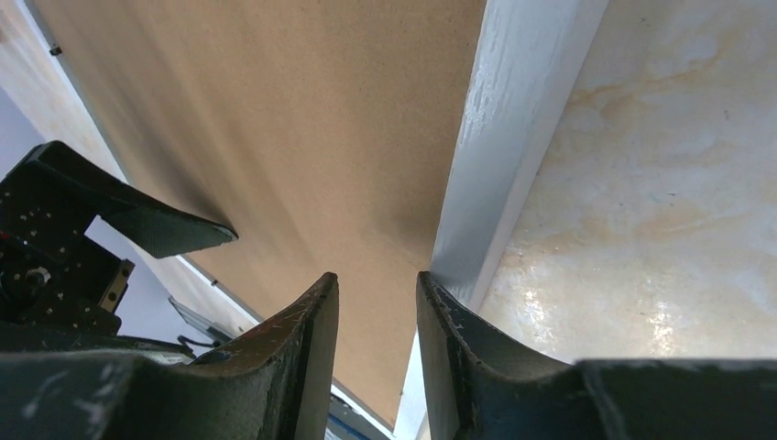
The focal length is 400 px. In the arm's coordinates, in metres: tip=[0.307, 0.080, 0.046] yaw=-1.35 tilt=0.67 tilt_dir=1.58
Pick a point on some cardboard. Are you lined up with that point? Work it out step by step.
Cardboard: pixel (275, 111)
Going straight down, the gripper lands at: (405, 250)
Error right in the picture ≈ -0.063 m
Error up in the picture ≈ 0.042 m
Picture right, in the arm's axes = (cos(yaw), sin(yaw)) = (cos(-1.35), sin(-1.35)) = (0.219, -0.976)
Picture up, in the arm's axes = (-sin(yaw), cos(yaw)) = (0.976, 0.219)
Move = error right · picture right + error up · picture up = -0.063 · (0.219, -0.976) + 0.042 · (0.976, 0.219) = (0.027, 0.071) m
Goal = tip + move = (0.307, 0.080) + (0.027, 0.071) = (0.334, 0.151) m
Length of the move = √(0.027² + 0.071²) = 0.076 m
Lined up (within 0.02 m)? 0.076 ≥ 0.02, so no
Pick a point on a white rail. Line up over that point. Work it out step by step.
White rail: pixel (514, 138)
Going straight down, the gripper lands at: (405, 250)
Error right in the picture ≈ 0.034 m
Error up in the picture ≈ 0.066 m
Picture right, in the arm's axes = (cos(yaw), sin(yaw)) = (cos(-1.35), sin(-1.35)) = (0.219, -0.976)
Picture up, in the arm's axes = (-sin(yaw), cos(yaw)) = (0.976, 0.219)
Move = error right · picture right + error up · picture up = 0.034 · (0.219, -0.976) + 0.066 · (0.976, 0.219) = (0.072, -0.019) m
Goal = tip + move = (0.307, 0.080) + (0.072, -0.019) = (0.379, 0.061) m
Length of the move = √(0.072² + (-0.019)²) = 0.074 m
Lined up to begin with (within 0.02 m)? 0.074 ≥ 0.02, so no
